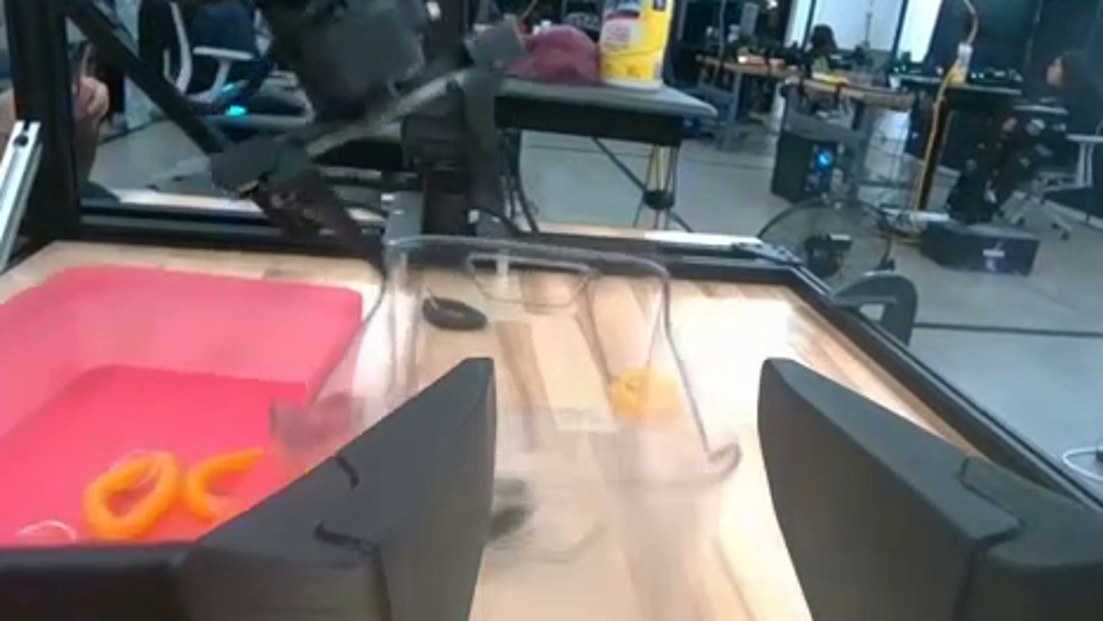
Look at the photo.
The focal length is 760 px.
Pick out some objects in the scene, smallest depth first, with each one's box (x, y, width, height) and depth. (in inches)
yellow object: [183, 447, 80, 73]; 14.7 in
yellow object: [82, 452, 97, 89]; 15.4 in
yellow object: [609, 369, 71, 52]; 21.2 in
black oval object: [421, 296, 68, 36]; 24.9 in

